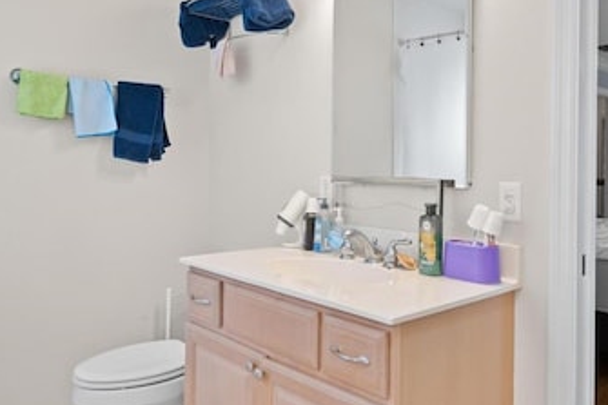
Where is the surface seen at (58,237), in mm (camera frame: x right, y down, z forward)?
(-1068, 144, 2583)

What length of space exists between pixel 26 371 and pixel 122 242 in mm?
652

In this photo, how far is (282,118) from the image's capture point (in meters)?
2.52

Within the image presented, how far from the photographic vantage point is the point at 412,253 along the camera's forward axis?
1.93 m

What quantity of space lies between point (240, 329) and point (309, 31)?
1.25 meters

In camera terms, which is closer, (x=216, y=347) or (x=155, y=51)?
(x=216, y=347)

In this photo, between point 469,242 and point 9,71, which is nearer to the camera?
point 469,242

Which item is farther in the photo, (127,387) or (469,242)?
(127,387)

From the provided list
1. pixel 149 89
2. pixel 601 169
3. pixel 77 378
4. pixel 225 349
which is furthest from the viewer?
pixel 601 169

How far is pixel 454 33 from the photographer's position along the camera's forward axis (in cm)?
179

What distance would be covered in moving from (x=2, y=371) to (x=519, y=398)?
2.05m

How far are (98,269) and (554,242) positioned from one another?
2.01m

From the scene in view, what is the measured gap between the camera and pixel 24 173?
2472 mm

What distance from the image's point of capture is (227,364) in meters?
1.87

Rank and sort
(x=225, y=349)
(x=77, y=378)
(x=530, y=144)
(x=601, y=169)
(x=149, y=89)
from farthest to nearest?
(x=601, y=169) > (x=149, y=89) > (x=77, y=378) > (x=225, y=349) > (x=530, y=144)

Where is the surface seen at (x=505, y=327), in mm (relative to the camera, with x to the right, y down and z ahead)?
(583, 357, 1627)

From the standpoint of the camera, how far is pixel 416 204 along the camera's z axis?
1.96m

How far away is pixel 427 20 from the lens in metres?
1.88

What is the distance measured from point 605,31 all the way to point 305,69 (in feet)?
11.8

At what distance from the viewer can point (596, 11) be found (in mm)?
1548

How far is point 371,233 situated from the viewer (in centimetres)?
210

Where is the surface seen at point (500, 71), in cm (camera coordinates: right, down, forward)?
(60, -40, 166)

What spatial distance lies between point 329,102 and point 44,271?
1.43 m
